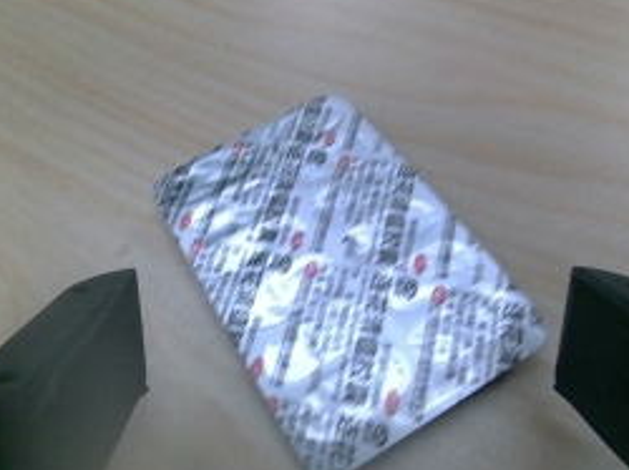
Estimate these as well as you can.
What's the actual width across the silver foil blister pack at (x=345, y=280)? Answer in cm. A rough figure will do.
About 6 cm.
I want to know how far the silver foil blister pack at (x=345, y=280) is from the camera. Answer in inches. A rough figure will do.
5 in or so.
